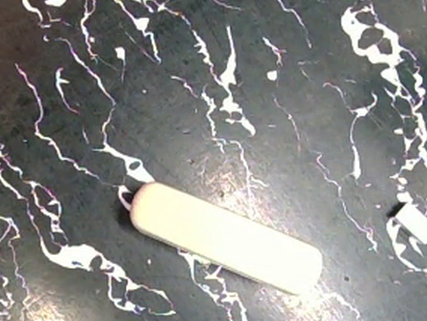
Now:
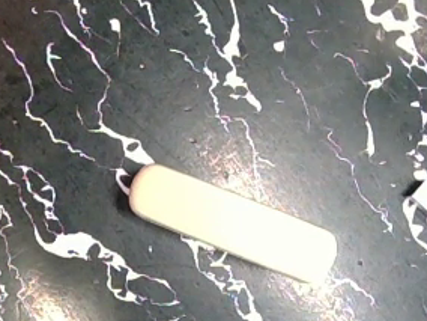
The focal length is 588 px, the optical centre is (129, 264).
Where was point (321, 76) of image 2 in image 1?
[311, 103]
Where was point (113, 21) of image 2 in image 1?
[118, 49]
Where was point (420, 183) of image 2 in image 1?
[403, 204]
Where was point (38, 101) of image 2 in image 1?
[47, 122]
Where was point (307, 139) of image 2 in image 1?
[297, 161]
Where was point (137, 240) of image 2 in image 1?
[137, 253]
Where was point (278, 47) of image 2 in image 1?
[272, 76]
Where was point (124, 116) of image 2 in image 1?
[126, 137]
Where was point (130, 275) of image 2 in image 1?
[129, 285]
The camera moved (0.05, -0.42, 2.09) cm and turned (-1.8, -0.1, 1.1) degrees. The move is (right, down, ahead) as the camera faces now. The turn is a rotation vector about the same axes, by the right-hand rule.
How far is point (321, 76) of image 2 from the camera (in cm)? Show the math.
Match in image 1: (311, 103)
Lens distortion: small
Without the rotation = (311, 103) rotated by (1.8, 0.1, -1.1) degrees = (310, 79)
Disparity in x = 310 - 321 = -11 px
Pixels from centre = 310 - 129 = 181 px
Depth = (focal length · move right - pixels from centre · move ahead) / disparity = (588 · 0.05 - 181 · 2.09) / (-11) = (29.4 - 378.29) / (-11) = -348.89 / (-11) = 31.7 cm
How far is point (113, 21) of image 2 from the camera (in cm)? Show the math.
Match in image 1: (118, 49)
Lens distortion: small
Without the rotation = (118, 49) rotated by (1.8, 0.1, -1.1) degrees = (115, 28)
Disparity in y = 28 - 21 = 7 px, too small to triangulate
Depth by eye ≈ 31.8 cm
